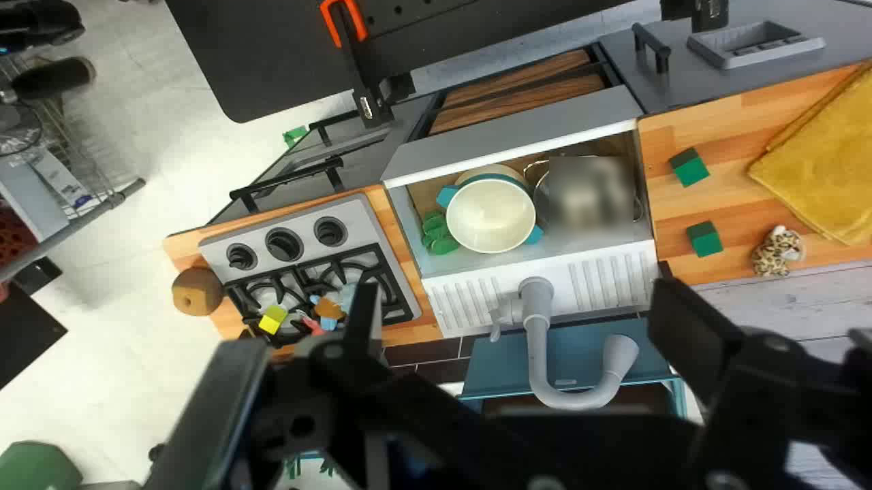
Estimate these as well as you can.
With only leftward moves allowed in the camera's view, which of the leopard-spotted toy or the grey faucet should be moved to close the gap between them?
the leopard-spotted toy

Is the folded yellow cloth at (828, 156) most distant from the right or left edge of the photo?
left

Would a rightward swipe starting at the leopard-spotted toy, as seen by the camera, head toward the grey faucet?
no

